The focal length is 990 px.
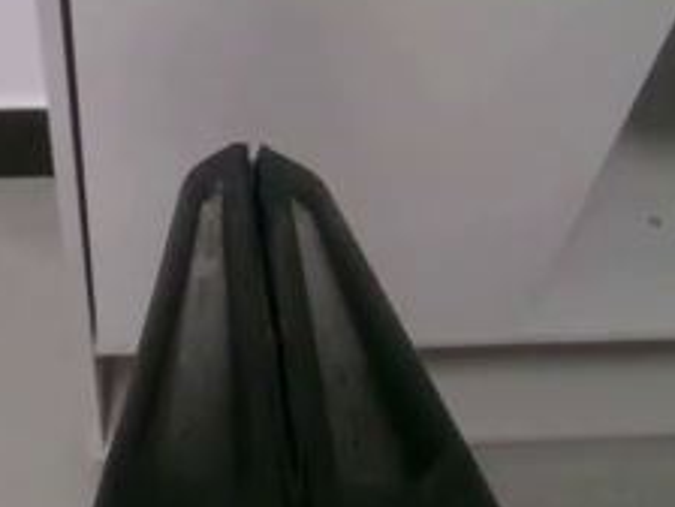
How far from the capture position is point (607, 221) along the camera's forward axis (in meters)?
0.567

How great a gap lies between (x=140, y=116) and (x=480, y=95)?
0.130m

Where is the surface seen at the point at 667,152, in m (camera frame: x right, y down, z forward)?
(0.184, -0.059, 0.602)

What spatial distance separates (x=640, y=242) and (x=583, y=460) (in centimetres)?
15.3

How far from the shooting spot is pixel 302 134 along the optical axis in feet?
1.265

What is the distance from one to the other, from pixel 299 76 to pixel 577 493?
14.50 inches

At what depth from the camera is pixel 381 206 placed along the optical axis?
1.407ft

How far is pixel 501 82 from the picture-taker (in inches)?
15.14

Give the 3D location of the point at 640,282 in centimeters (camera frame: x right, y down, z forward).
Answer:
(15.4, 1.4, 54.9)

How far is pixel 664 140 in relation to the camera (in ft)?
1.996

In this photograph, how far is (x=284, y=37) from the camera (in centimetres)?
34.8

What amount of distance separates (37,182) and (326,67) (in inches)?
14.99

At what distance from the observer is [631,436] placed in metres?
0.653

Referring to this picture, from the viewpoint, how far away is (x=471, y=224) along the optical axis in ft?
1.472

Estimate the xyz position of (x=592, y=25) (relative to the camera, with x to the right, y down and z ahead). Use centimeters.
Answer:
(8.9, -8.2, 37.0)

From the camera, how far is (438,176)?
42.0cm
